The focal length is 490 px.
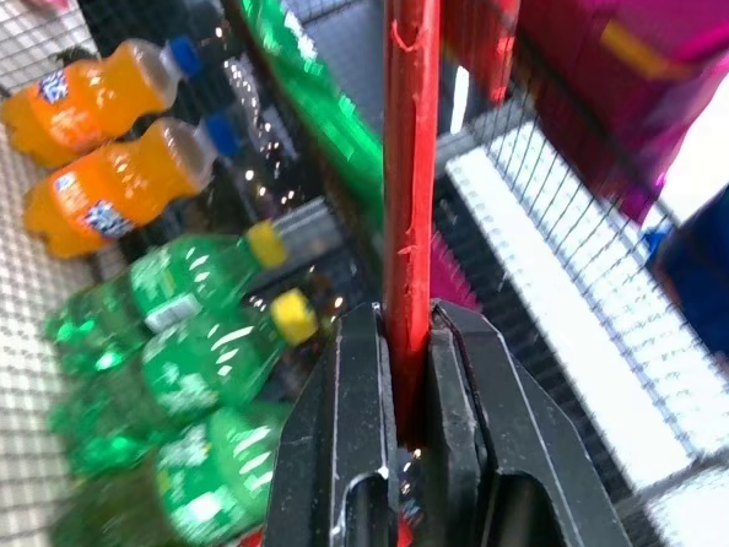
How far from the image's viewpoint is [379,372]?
0.071m

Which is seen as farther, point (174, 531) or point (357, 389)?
point (174, 531)

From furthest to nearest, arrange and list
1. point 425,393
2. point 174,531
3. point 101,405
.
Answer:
1. point 101,405
2. point 174,531
3. point 425,393

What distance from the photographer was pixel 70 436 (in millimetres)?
258

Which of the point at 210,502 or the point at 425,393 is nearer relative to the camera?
the point at 425,393

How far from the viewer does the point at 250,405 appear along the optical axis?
10.16 inches

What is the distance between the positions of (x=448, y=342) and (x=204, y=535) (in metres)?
0.200

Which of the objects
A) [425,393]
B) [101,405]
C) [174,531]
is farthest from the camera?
[101,405]

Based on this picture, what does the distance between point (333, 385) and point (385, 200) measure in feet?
0.092

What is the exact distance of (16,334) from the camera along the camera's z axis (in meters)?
0.270

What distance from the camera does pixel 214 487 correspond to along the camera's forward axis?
22.0 centimetres

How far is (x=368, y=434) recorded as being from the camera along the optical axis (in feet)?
0.202

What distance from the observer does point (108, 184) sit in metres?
0.315

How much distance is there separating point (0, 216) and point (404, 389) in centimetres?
33.3

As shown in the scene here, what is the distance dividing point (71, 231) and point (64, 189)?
0.027 metres

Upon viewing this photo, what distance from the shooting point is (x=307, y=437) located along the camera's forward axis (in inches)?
2.57

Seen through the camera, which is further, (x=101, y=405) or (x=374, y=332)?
(x=101, y=405)

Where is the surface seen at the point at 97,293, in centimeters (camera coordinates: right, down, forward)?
(-16.3, 1.2, 29.3)

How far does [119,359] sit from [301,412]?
0.254 metres

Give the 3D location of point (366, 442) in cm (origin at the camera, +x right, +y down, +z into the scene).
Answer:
(0.0, 2.1, 6.1)

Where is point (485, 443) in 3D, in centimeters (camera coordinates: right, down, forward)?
(1.5, 2.2, 6.2)

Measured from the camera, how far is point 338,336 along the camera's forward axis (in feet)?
0.259

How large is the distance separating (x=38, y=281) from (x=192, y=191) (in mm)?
114
